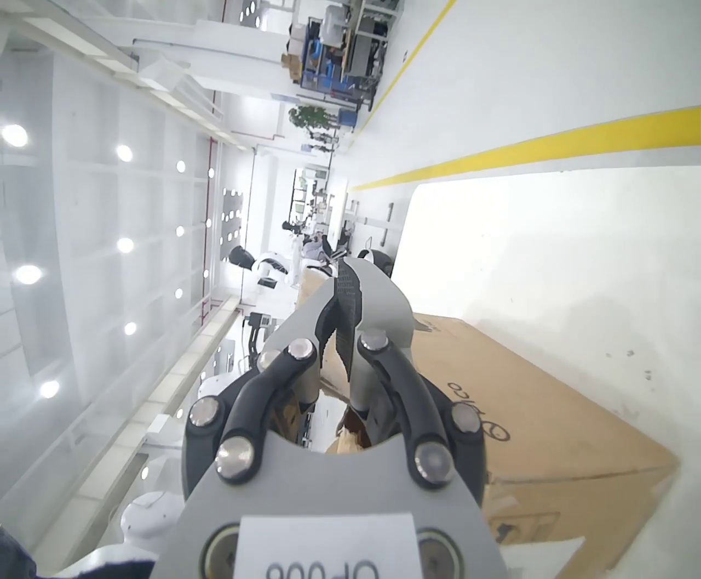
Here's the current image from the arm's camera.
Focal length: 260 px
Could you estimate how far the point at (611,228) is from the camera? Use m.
It's 0.21 m away.
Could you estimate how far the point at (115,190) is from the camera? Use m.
It's 4.68 m away.
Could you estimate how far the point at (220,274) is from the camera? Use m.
It's 7.60 m away.
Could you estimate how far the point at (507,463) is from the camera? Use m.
It's 0.13 m away.
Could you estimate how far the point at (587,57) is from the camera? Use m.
It's 0.81 m away.
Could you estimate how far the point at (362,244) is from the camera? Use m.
It's 3.69 m away.
